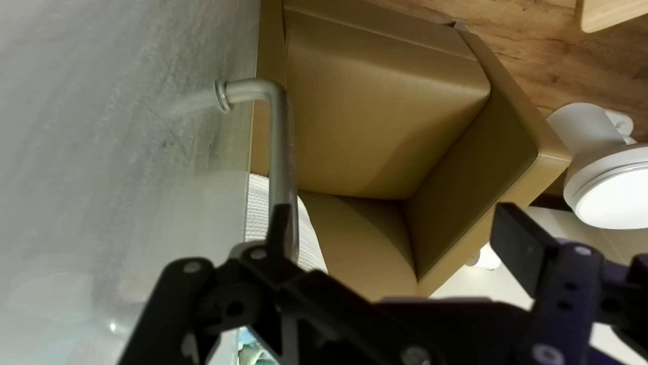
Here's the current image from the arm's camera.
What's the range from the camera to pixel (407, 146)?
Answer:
1.052m
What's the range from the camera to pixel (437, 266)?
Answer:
1.070m
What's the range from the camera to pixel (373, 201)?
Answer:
1.287m
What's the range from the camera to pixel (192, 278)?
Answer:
0.102m
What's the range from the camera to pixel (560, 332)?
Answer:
0.076m
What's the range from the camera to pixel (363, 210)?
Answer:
1.242m
